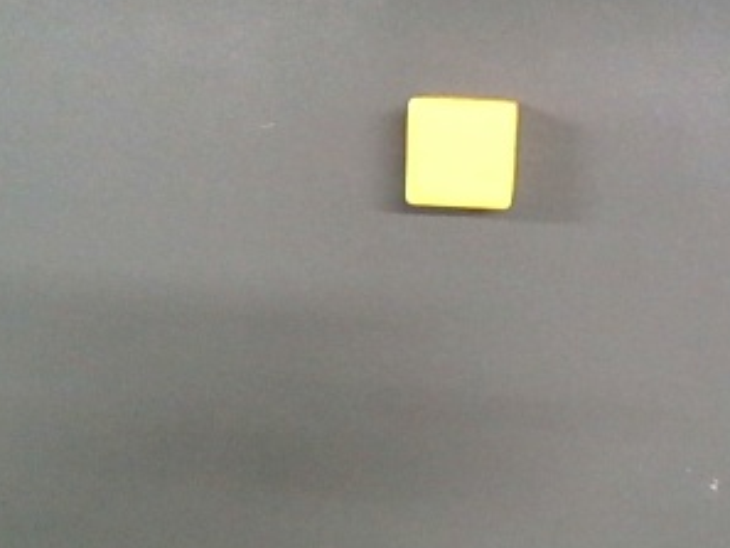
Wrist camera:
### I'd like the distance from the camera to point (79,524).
0.575 m

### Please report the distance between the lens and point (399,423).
0.529 m

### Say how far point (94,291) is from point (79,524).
0.138 m

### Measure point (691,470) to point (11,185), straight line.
0.400 m

